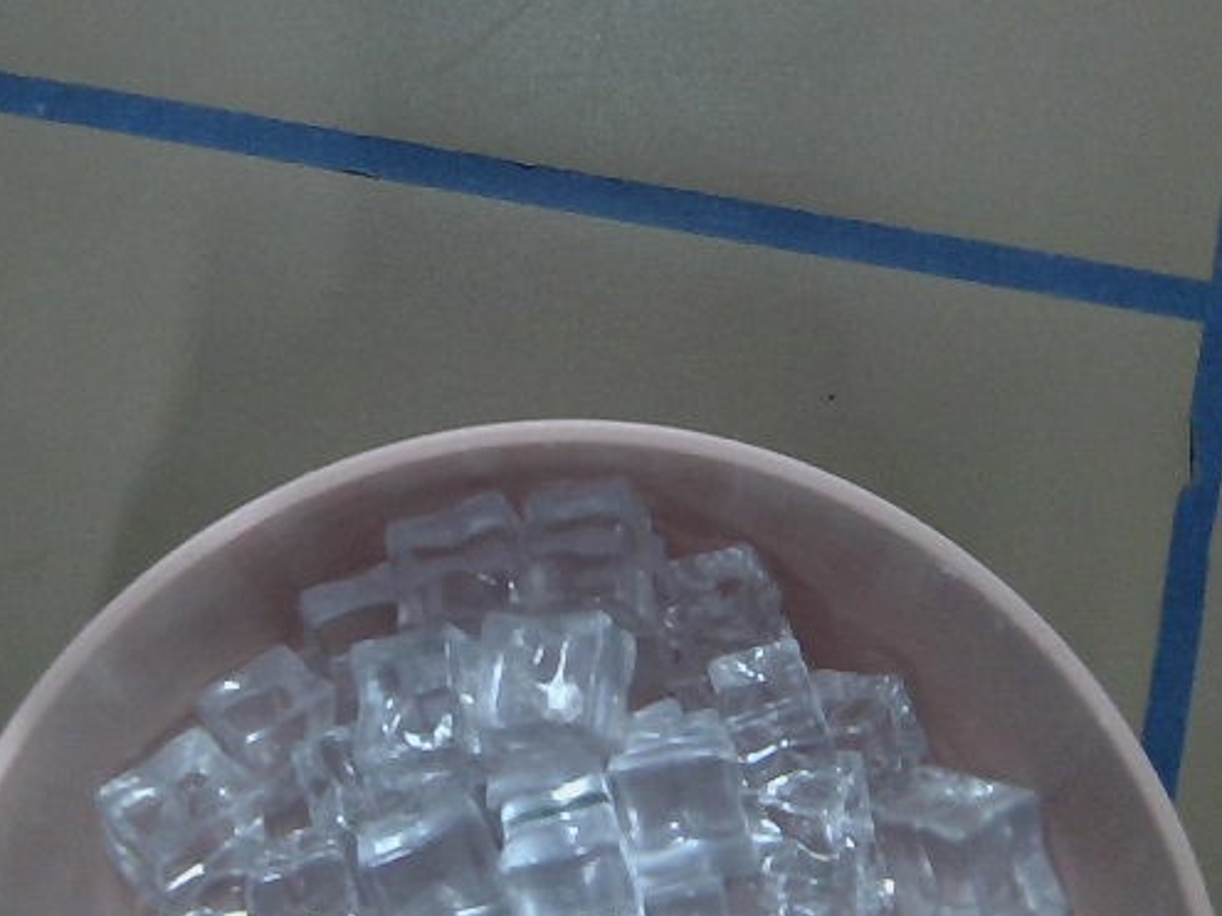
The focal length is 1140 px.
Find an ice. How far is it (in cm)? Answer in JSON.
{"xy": [981, 892], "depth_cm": 20.5}
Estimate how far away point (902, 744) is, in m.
0.219
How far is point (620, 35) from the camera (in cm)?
27.9
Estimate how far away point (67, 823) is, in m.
0.204
